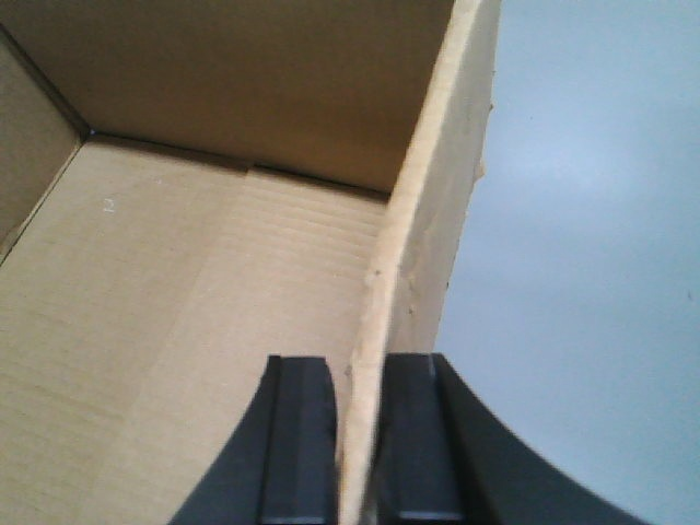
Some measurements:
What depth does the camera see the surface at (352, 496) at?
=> 8.2 centimetres
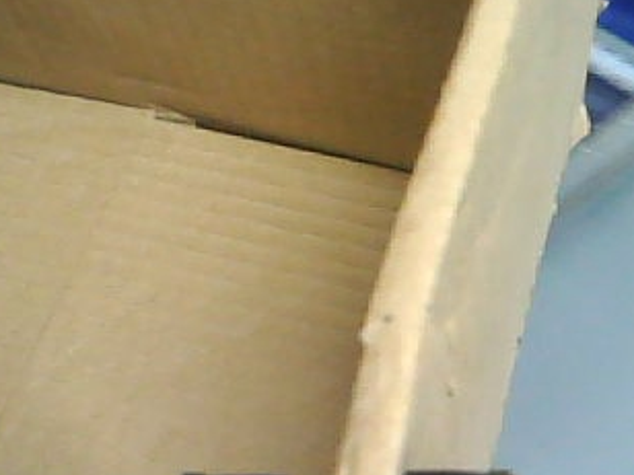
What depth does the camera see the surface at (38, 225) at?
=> 35.2 centimetres
